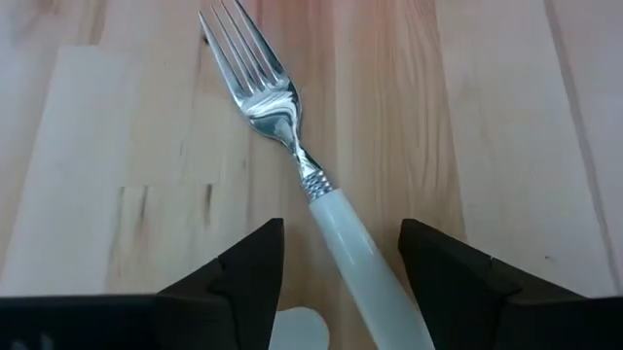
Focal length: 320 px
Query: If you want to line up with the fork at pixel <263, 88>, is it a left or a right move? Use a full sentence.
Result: To center on the fork at pixel <263, 88>, the arm must translate left.
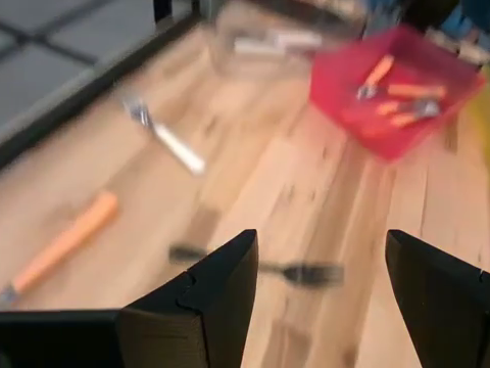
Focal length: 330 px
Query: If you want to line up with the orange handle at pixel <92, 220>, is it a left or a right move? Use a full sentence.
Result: To center on the orange handle at pixel <92, 220>, the arm must translate left.
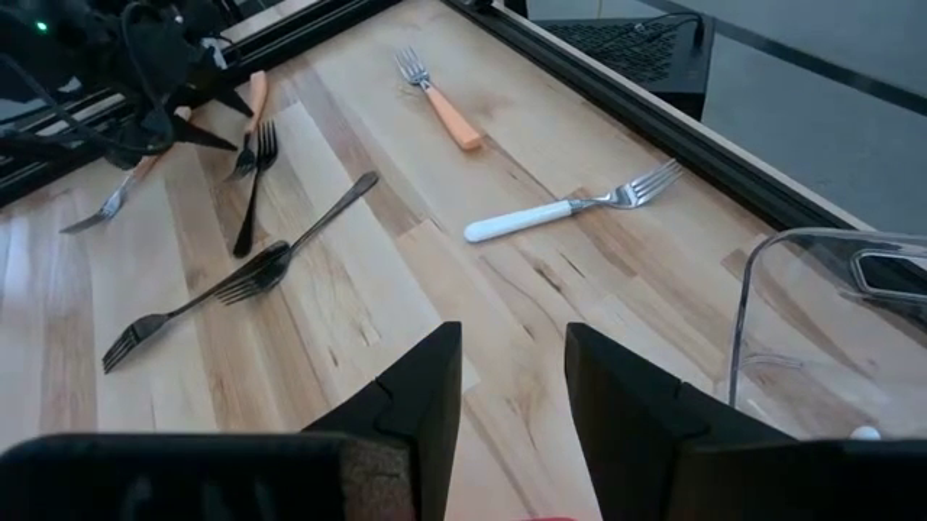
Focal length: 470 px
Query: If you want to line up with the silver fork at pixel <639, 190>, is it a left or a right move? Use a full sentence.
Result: To center on the silver fork at pixel <639, 190>, the arm must translate right.
